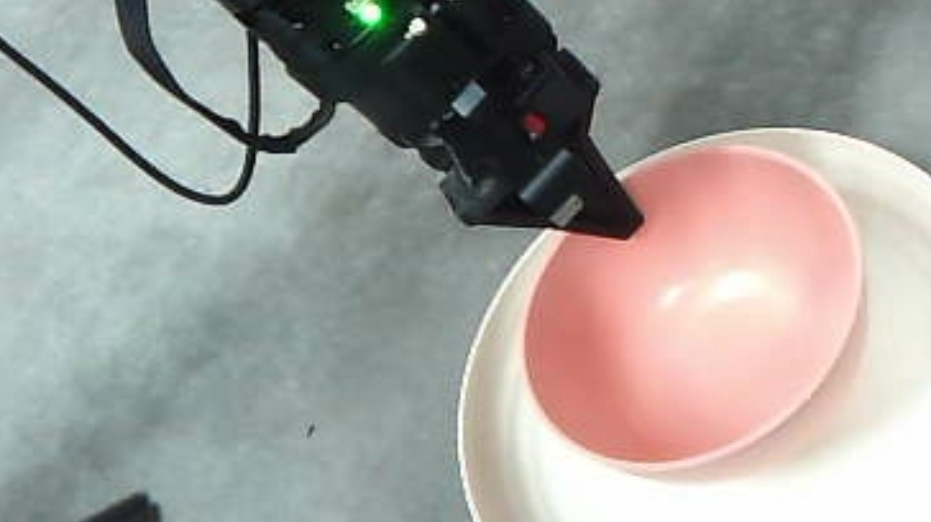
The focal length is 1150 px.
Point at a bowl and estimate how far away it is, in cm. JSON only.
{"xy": [686, 333], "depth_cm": 43.4}
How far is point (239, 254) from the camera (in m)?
0.580
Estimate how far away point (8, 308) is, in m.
0.636
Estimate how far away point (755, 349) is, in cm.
41.9
